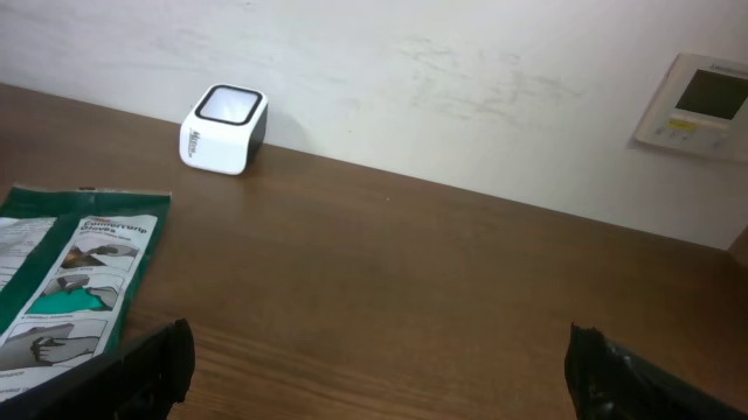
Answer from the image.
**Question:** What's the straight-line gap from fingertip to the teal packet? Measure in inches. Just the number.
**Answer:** 13.9

